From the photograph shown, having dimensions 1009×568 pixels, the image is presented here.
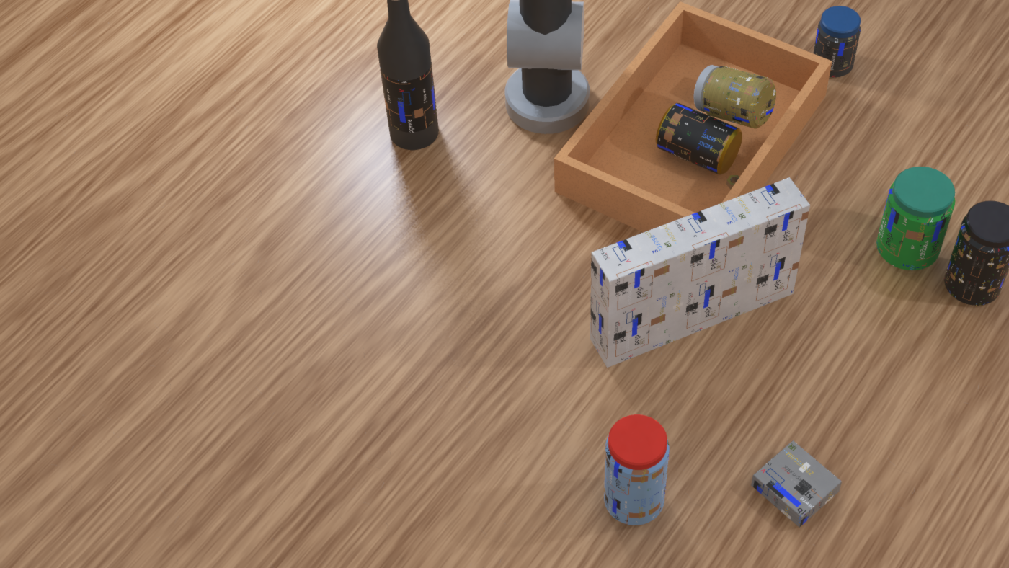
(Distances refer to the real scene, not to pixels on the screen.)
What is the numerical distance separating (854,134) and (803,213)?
0.376 meters

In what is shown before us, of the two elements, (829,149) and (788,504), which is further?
(829,149)

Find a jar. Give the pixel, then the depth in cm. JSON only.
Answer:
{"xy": [980, 254], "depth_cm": 199.7}

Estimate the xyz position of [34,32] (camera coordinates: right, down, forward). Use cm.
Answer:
(-77.7, -41.5, 248.8)

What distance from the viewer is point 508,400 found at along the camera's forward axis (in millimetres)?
2025

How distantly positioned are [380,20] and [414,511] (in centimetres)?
91.0

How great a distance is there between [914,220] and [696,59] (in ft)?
1.668

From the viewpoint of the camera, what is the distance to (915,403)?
1.997 metres

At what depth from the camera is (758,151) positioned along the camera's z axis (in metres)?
2.172

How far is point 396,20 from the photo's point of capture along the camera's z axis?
211.6 cm

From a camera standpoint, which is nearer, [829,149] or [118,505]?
[118,505]

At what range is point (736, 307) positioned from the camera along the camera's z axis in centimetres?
207.3

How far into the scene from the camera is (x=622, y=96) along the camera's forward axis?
2.278 m

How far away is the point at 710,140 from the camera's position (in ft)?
7.198

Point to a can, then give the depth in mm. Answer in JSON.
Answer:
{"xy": [698, 138], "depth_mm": 2201}

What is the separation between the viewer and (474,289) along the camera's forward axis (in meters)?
2.138

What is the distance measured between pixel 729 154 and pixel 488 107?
391 millimetres

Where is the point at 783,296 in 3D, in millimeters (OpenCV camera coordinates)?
(389, 18, 2105)

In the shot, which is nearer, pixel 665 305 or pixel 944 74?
pixel 665 305
